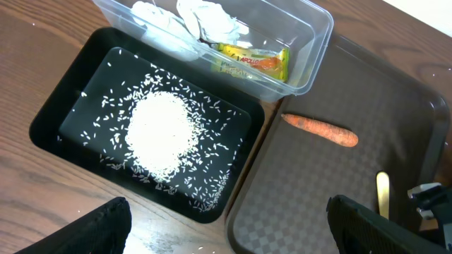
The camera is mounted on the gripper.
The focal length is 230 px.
> To tow the carrot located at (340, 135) closer to the centre of the photo, which side of it should the rope be tied to, right or left?
Left.
> Assuming x increases rightward, does the carrot have a smaller x-coordinate than the image's centre pixel?
No.
